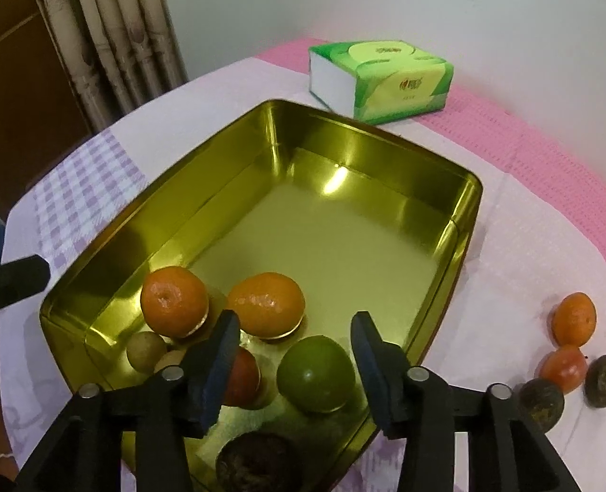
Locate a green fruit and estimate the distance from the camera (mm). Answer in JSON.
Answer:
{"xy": [316, 374], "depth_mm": 117}

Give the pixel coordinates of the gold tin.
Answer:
(466, 224)

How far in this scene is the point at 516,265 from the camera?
17.5cm

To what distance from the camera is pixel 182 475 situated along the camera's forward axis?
43 millimetres

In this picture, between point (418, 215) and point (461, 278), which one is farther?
point (418, 215)

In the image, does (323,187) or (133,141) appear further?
(133,141)

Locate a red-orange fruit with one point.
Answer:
(565, 369)

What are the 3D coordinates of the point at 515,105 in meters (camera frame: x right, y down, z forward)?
(0.286, -0.185, 0.280)

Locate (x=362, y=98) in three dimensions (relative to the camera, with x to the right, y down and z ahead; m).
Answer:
(0.055, -0.132, 0.237)

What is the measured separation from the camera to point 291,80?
1.093ft

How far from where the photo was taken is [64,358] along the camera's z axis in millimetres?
110

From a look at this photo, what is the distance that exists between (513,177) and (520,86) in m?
0.162

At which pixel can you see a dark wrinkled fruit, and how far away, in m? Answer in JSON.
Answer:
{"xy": [259, 468], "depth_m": 0.098}

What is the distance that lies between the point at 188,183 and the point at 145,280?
0.250 ft

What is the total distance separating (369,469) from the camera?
0.115 meters

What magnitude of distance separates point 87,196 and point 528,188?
441 millimetres

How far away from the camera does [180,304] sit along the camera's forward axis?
142 mm

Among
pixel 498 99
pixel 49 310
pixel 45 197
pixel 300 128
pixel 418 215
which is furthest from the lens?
pixel 498 99

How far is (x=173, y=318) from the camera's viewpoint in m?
0.140

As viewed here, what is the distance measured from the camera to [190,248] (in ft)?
0.635

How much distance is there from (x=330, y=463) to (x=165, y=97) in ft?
1.446

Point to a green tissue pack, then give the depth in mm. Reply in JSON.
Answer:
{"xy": [380, 79], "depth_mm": 226}
